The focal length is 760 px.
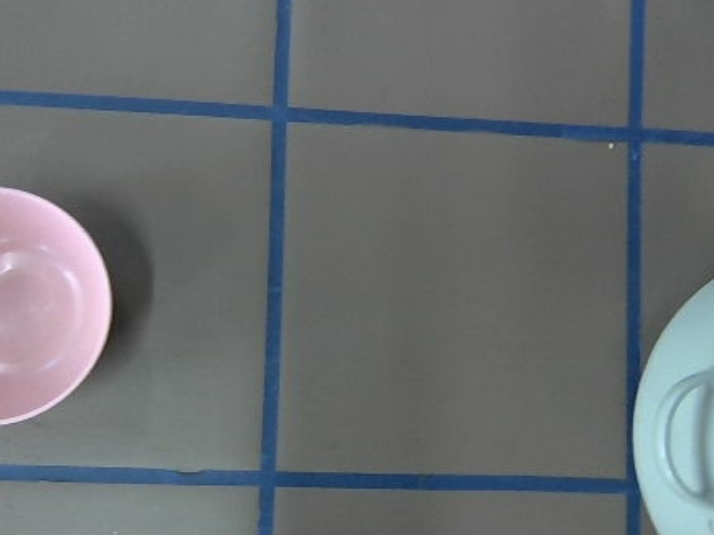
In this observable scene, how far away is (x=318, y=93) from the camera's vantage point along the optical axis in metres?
0.513

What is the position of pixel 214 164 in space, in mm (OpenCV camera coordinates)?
(-93, -67, 500)

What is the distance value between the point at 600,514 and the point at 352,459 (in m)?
0.167

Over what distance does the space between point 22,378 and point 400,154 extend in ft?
0.915

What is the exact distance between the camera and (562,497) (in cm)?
49.7

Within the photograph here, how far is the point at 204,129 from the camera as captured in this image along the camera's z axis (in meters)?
0.502

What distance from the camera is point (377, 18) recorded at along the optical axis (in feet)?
1.717

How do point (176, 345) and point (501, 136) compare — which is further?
point (501, 136)

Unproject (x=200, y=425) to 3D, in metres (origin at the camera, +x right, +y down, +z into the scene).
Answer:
(-0.099, 0.100, 0.479)

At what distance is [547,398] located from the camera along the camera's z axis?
1.653 feet

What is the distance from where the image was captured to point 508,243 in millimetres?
514

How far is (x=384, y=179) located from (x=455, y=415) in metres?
0.162

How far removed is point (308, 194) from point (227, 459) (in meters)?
0.179

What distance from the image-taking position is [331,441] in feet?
1.596

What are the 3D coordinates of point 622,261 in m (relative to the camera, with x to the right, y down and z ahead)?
(0.179, -0.004, 0.520)

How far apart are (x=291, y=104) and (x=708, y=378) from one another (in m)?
0.303

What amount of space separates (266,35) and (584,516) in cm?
38.0

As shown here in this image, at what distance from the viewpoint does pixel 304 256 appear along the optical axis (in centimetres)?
49.9

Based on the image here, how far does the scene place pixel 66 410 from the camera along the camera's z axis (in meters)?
0.472

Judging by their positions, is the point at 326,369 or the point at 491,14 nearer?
the point at 326,369
